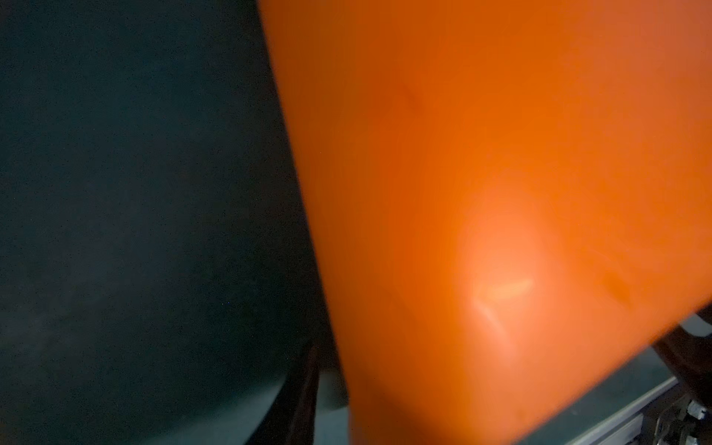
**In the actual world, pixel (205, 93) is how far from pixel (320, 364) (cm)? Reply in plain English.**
Around 10.4 cm, point to point.

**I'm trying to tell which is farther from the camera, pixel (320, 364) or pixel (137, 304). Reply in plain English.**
Pixel (320, 364) is the farther one.

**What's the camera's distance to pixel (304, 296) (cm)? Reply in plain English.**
9.8 cm, roughly.

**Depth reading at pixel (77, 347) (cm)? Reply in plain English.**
That's 7.4 cm.

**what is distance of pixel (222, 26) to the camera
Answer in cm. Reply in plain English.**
It's roughly 7.7 cm from the lens.

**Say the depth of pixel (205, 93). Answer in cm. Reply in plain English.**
Looks like 7.8 cm.

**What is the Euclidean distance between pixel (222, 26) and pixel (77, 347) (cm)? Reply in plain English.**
Somewhere around 10.1 cm.

